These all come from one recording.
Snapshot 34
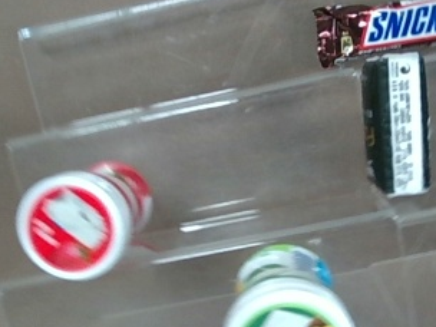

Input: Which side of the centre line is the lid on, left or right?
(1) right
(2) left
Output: 2
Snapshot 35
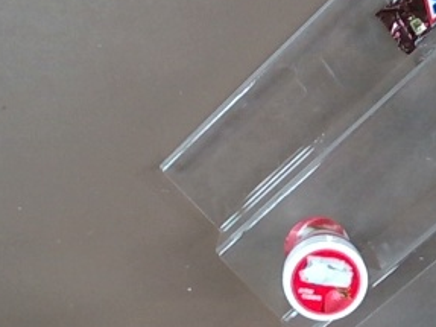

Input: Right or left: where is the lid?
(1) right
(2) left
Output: 1
